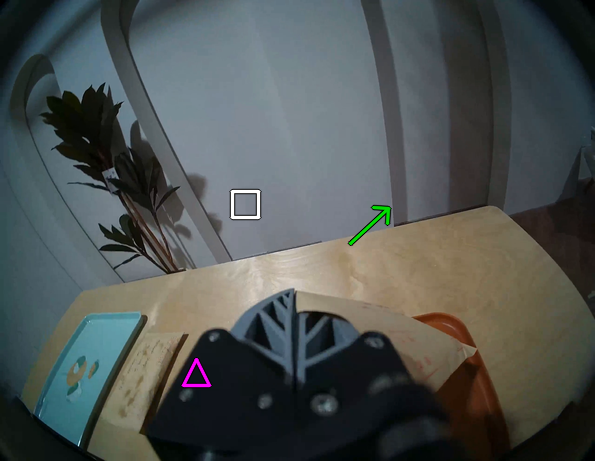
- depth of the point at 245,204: 164.6 centimetres
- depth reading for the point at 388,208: 144.4 centimetres
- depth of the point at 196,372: 6.2 centimetres
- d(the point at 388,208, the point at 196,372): 153.2 centimetres
